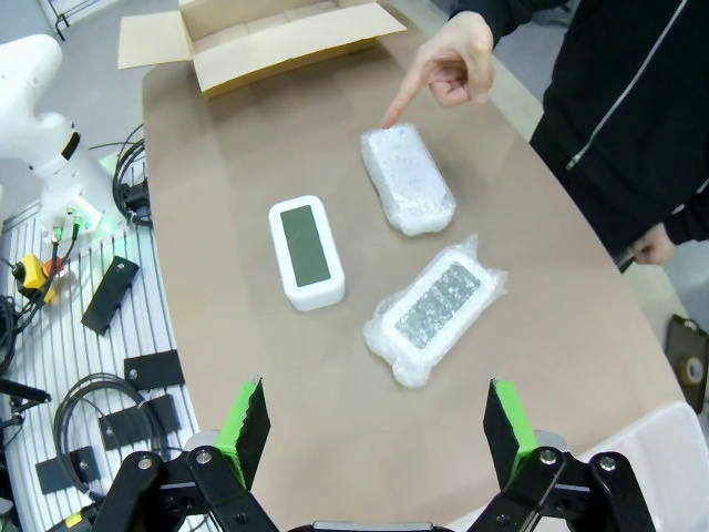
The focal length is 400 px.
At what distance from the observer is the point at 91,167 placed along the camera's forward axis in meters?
0.655

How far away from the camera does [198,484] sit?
3.30 inches

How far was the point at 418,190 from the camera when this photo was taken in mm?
493

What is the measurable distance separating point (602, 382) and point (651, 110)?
0.388m

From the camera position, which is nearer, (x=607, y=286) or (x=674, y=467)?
(x=674, y=467)

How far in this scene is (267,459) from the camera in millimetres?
411

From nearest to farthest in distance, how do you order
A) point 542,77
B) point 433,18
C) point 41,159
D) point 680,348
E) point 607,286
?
point 607,286 → point 41,159 → point 680,348 → point 542,77 → point 433,18

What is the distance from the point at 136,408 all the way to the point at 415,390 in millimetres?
446

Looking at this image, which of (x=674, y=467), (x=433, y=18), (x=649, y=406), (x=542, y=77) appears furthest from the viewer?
(x=433, y=18)

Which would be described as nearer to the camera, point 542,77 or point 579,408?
point 579,408

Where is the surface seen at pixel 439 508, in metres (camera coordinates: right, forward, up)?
(0.093, 0.381, -0.256)

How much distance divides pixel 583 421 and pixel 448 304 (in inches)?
9.07

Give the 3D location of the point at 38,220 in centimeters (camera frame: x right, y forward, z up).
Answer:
(-76.1, 74.4, 13.1)

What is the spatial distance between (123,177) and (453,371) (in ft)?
2.475

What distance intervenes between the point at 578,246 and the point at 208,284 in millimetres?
516

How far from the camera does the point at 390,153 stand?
521 mm

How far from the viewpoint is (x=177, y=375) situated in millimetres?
586

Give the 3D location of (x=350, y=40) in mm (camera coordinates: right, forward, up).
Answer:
(-6, 552, 365)

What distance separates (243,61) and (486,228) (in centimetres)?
44.2

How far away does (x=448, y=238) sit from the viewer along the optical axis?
52.2cm

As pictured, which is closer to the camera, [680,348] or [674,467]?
[674,467]

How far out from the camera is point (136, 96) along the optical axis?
6.590 ft

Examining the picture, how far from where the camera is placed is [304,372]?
45.3 centimetres
